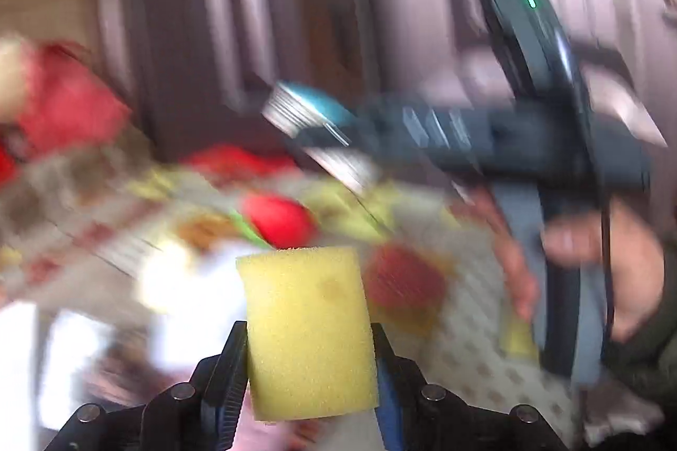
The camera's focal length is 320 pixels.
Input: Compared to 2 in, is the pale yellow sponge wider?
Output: No.
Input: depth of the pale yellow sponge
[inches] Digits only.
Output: 3.8
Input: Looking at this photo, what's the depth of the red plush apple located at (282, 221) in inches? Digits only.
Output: 10.6
